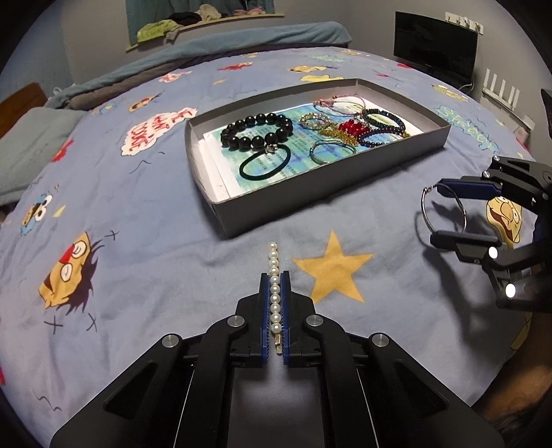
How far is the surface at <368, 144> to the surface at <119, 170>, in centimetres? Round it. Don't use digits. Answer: Thirty-three centimetres
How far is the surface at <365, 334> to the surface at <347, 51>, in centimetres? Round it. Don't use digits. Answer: One hundred seventeen centimetres
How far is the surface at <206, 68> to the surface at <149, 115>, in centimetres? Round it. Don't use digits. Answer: Forty-nine centimetres
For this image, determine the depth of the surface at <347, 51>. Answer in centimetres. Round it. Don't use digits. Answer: Seventy-four centimetres
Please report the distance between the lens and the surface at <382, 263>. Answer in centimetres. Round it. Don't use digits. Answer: Thirteen centimetres
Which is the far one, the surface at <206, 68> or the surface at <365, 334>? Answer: The surface at <206, 68>
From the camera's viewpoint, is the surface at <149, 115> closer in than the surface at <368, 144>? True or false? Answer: False
